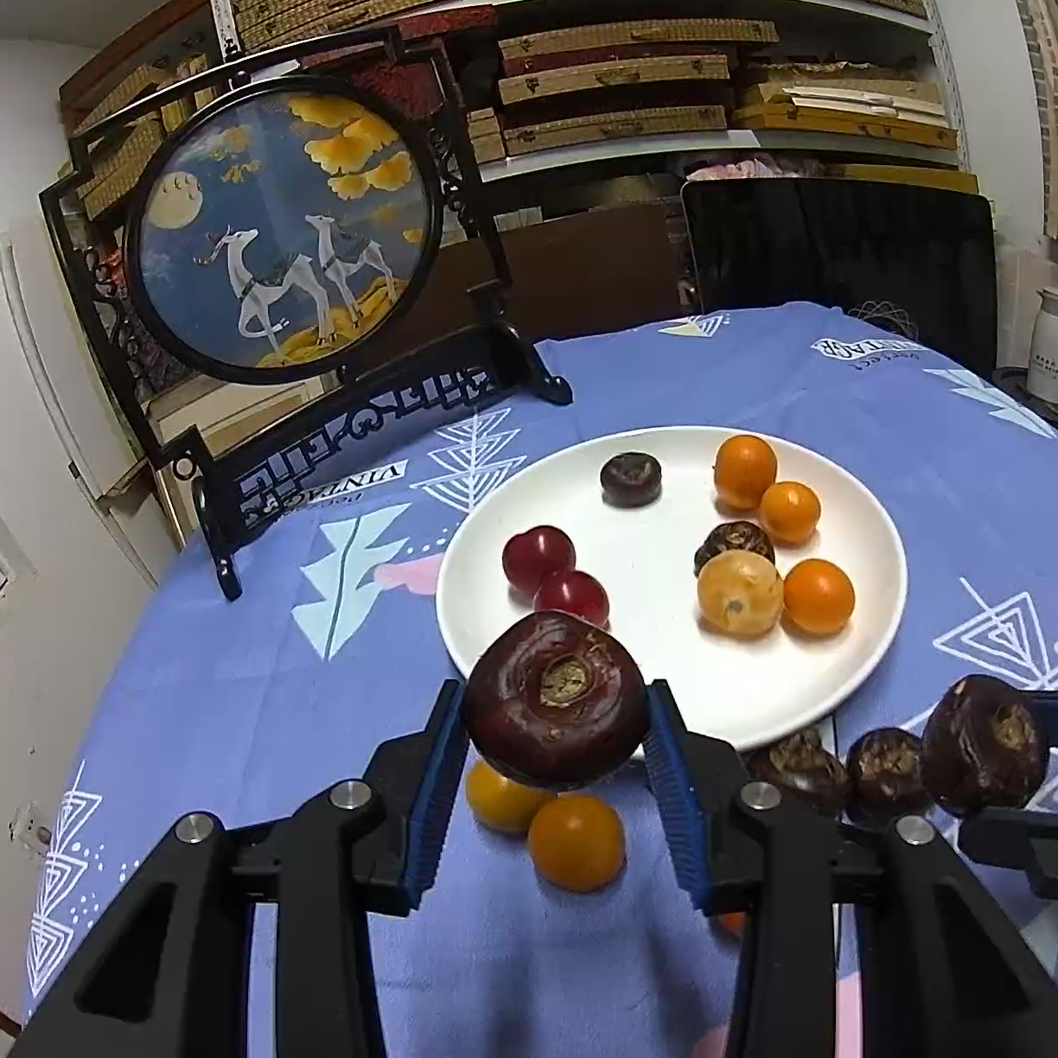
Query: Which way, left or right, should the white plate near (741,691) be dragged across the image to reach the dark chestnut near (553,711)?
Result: Left
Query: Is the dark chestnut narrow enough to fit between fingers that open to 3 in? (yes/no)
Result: Yes
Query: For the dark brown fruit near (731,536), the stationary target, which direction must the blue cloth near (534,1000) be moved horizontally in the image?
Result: Right
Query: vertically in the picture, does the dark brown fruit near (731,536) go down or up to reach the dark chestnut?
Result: Down
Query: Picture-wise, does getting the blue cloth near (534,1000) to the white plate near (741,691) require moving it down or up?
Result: Up
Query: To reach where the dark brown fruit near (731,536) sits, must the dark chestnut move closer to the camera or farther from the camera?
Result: Farther
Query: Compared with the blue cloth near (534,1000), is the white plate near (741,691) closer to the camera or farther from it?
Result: Farther
